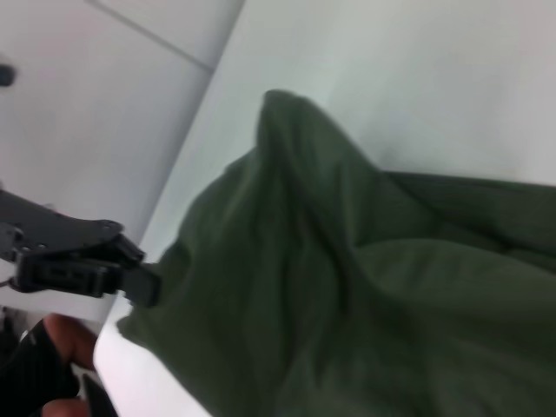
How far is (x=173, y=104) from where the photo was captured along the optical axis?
74.4 centimetres

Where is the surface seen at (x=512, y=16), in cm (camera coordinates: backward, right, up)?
(-36.1, 15.6, 13.2)

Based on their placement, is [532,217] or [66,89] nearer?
[532,217]

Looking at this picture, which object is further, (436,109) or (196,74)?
(196,74)

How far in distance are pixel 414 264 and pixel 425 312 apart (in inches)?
1.15

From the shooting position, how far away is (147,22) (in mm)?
698

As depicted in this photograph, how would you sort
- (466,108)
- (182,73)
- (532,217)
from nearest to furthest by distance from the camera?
(532,217), (466,108), (182,73)

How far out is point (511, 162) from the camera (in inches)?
12.75

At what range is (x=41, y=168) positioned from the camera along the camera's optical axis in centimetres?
67.6

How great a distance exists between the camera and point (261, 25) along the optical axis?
67.4cm

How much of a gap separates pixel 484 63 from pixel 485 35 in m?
0.024

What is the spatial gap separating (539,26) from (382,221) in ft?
0.525

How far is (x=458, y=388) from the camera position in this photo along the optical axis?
303 millimetres

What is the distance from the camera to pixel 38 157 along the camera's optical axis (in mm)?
672

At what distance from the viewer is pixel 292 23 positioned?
60.9 centimetres

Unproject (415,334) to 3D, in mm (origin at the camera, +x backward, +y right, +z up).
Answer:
(-329, 82, -77)

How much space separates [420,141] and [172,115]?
449mm

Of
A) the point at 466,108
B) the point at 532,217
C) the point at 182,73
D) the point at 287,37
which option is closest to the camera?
the point at 532,217

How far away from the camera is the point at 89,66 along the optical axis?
0.676 m

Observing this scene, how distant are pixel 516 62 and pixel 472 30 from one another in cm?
5.4

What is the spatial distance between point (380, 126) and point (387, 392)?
0.209m

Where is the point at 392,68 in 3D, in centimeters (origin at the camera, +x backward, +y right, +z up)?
(-44.2, 9.1, 11.9)

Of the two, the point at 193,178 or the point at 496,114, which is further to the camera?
the point at 193,178
